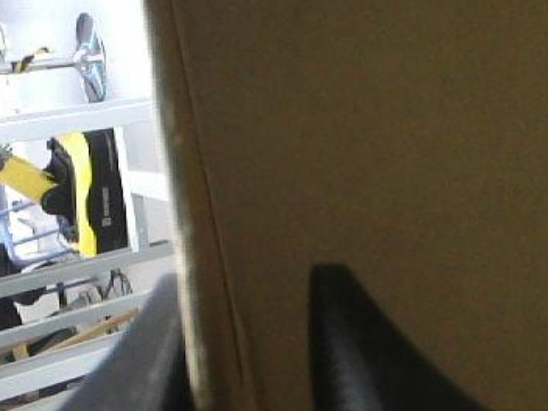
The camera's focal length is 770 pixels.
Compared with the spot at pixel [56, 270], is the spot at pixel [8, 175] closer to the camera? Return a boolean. false
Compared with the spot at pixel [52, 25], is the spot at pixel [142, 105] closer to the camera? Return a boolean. true
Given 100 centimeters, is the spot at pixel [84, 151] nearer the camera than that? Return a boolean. false
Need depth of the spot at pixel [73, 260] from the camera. roughly 285 centimeters
